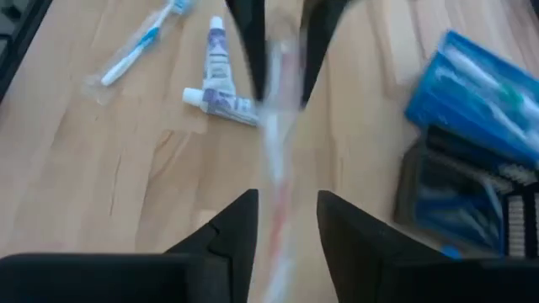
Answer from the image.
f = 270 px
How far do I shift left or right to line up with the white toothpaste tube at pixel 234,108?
left 0.044 m
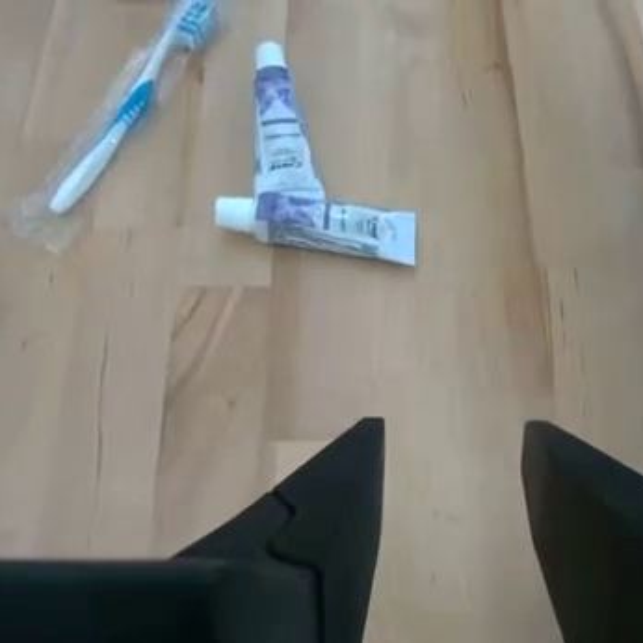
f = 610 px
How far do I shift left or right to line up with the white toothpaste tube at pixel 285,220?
left 0.071 m
